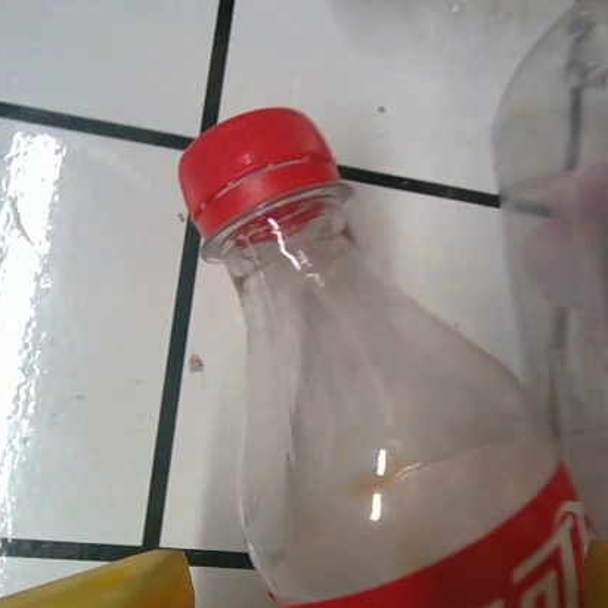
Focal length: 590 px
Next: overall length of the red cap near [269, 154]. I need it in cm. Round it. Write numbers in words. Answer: three centimetres
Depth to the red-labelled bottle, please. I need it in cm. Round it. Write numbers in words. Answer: nine centimetres
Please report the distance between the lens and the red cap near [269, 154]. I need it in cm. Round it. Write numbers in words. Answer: ten centimetres
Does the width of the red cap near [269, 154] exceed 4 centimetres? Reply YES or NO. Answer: NO
